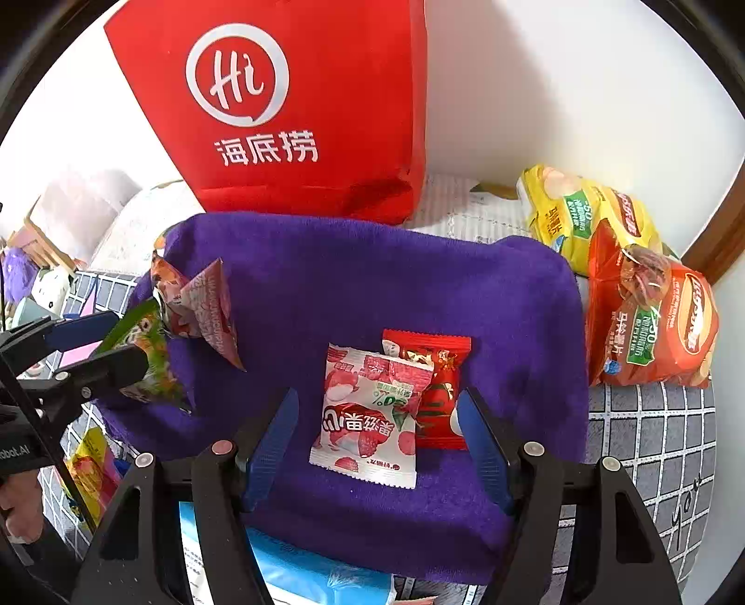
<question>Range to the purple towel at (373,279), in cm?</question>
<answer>Around 20.8 centimeters.</answer>
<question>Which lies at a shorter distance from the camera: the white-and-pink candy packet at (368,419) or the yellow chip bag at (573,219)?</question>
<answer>The white-and-pink candy packet.</answer>
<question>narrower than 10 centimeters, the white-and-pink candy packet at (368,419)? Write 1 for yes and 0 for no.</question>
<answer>1</answer>
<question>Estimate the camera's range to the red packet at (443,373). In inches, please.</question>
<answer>Around 6.3 inches.</answer>
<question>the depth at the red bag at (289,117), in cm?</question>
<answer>Around 14.8 centimeters.</answer>
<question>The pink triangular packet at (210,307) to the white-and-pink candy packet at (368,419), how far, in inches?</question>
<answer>Around 4.7 inches.</answer>
